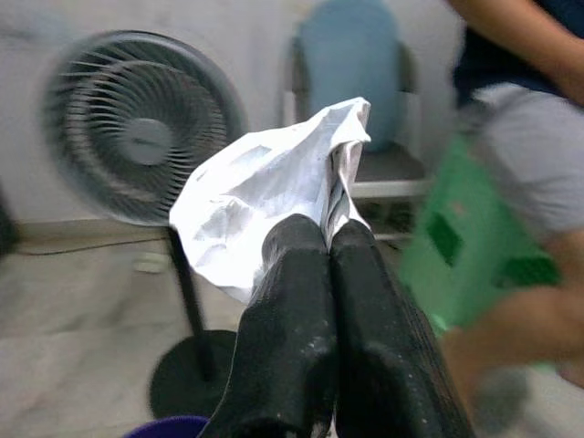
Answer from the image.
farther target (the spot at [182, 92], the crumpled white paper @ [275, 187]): The spot at [182, 92]
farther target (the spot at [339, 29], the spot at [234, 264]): The spot at [339, 29]
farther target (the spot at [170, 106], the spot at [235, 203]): The spot at [170, 106]
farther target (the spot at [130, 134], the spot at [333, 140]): The spot at [130, 134]
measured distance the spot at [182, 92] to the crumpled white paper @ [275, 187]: 0.415 meters
